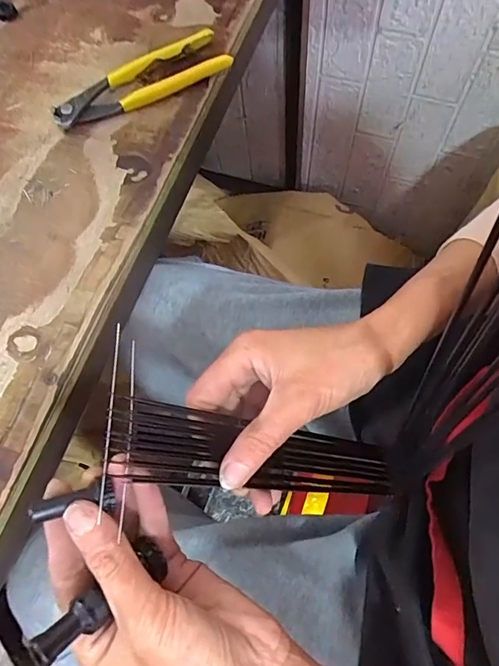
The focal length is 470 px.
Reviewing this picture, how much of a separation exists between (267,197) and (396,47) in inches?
14.44

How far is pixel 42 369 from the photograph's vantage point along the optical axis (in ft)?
1.110

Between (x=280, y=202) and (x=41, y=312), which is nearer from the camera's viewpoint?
(x=41, y=312)

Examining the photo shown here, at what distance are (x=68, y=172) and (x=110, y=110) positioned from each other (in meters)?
0.069

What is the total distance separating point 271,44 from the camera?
0.729 m

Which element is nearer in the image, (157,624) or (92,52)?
(157,624)

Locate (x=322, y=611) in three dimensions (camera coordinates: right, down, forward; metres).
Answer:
(0.054, 0.205, 0.347)

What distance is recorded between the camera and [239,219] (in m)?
0.968

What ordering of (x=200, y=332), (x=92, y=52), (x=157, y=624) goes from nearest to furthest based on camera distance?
(x=157, y=624), (x=200, y=332), (x=92, y=52)

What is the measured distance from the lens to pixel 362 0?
61.8 centimetres

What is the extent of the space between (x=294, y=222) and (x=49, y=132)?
0.604 meters

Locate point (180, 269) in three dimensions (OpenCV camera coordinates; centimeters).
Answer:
(-6.1, -5.6, 41.7)

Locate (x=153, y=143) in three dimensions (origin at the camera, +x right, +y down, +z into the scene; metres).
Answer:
(-0.083, -0.164, 0.406)

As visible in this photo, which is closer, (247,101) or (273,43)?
(273,43)

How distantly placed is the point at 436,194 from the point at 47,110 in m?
0.729

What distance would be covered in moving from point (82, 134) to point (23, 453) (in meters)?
0.273

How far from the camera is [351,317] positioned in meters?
0.434

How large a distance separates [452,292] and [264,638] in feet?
0.745

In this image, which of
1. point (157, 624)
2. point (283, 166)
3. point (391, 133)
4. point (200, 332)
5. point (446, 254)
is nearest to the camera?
point (157, 624)

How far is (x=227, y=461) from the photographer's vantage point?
25.9cm

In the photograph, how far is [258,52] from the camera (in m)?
0.748

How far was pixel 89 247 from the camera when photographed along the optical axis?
0.373 metres

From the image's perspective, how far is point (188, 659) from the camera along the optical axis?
201 millimetres
